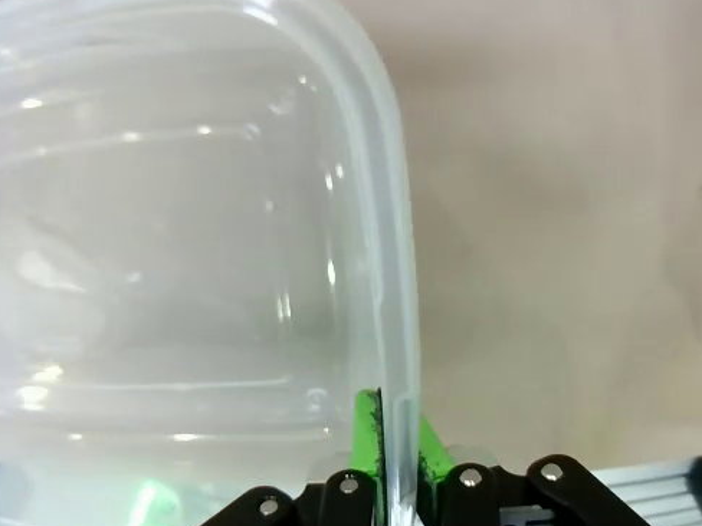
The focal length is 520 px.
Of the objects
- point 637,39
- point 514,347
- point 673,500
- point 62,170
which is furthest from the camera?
point 673,500

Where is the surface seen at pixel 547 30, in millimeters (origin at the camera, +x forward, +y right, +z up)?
(167, 69, 85)

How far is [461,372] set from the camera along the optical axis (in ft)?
0.743

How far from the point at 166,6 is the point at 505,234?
156 mm

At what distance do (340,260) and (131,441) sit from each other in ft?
0.524

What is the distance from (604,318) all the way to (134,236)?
0.666 ft

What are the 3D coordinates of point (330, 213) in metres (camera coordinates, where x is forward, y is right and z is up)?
(0.190, -0.008, 0.018)

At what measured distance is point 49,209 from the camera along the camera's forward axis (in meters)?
0.200

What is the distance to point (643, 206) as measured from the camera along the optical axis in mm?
188

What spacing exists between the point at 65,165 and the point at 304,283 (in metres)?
0.112

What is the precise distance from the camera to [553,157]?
0.185m

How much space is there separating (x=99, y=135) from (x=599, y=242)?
20.5 centimetres

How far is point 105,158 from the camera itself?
191 mm

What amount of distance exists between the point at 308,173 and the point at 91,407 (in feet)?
0.565

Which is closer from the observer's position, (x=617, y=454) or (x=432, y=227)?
(x=432, y=227)

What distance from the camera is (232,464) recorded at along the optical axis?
24.8cm

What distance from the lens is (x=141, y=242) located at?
0.665 ft

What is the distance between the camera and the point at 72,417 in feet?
0.825

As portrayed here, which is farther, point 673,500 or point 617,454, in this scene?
point 673,500

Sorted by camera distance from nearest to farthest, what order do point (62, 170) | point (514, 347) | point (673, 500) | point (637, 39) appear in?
1. point (637, 39)
2. point (62, 170)
3. point (514, 347)
4. point (673, 500)

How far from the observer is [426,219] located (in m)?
0.200

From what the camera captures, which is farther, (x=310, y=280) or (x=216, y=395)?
(x=216, y=395)

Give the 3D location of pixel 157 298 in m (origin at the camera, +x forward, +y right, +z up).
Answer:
(0.211, -0.082, -0.014)
